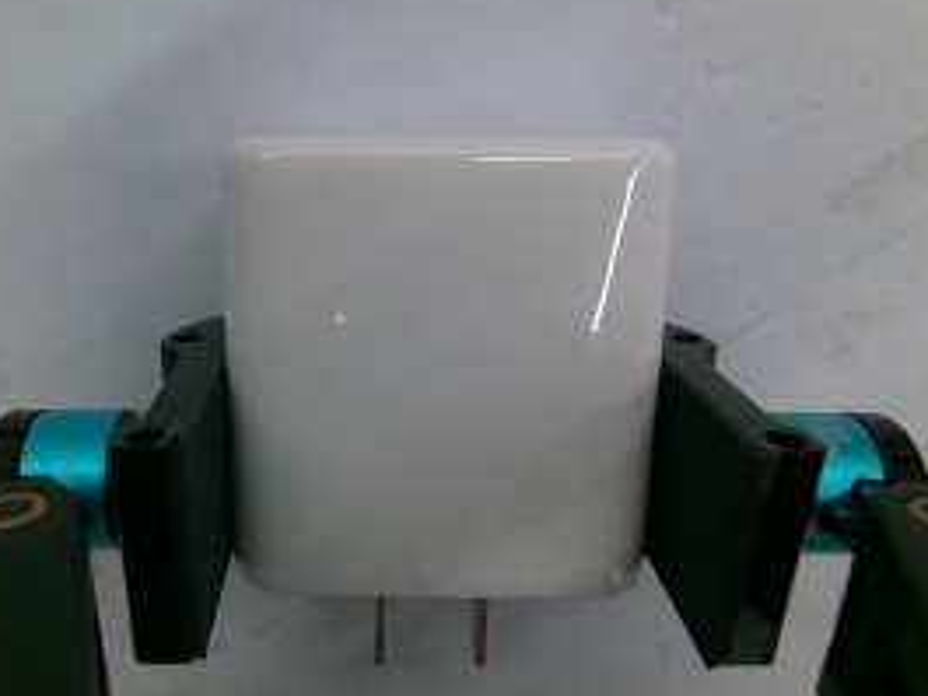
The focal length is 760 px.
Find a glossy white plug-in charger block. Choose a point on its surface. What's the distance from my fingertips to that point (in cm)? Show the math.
Where the fingertips would meet: pixel (425, 417), depth ≈ 11.4 cm
Glossy white plug-in charger block: pixel (446, 264), depth ≈ 6.8 cm
Forward = object depth − fingertip depth = 6.8 − 11.4 = -4.6 cm
Right of the fingertips ≈ -0.2 cm
Down from the fingertips ≈ -1.7 cm
Distance = √(forward² + right² + down²) = √((-4.6)² + (-0.2)² + (-1.7)²) = 4.9 cm
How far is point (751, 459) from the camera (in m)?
0.062
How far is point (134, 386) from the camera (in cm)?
10.6
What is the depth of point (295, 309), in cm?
7.0
